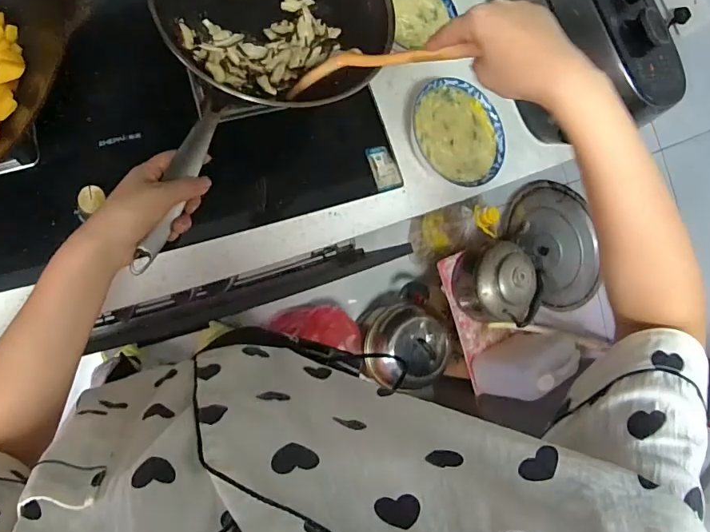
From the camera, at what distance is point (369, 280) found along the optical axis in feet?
4.966

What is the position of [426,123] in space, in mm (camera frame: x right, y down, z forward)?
(113, -213, 723)

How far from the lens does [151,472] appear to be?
0.223 meters

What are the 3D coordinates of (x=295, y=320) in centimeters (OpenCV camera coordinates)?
(-15.7, 14.7, 131.0)

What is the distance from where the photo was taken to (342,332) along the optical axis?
127.3 cm

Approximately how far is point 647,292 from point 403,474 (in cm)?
19.4

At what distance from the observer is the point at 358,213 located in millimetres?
707

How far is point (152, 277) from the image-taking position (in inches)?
23.35

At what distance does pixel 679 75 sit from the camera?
68.4cm

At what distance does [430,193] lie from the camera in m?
0.749

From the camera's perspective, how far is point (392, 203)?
73.0cm

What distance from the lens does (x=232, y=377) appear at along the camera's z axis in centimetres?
36.1

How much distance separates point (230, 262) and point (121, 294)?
0.150 meters

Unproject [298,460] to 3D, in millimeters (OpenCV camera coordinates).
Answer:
(-26, 105, 247)

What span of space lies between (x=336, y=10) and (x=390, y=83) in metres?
0.179
